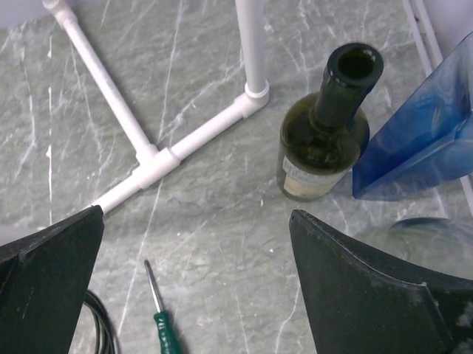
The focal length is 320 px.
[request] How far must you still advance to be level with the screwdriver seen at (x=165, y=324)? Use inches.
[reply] Approximately 1.6 inches.
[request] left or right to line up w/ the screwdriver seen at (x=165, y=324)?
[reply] Hmm, left.
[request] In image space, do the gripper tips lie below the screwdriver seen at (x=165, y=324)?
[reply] No.
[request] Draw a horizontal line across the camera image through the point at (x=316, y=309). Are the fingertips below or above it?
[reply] In the camera image, the fingertips are above the point at (x=316, y=309).
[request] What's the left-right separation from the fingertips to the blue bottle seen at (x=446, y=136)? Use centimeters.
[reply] Estimate: 16.0 centimeters right.
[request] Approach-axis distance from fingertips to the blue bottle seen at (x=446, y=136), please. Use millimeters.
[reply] The blue bottle seen at (x=446, y=136) is 70 millimeters ahead.
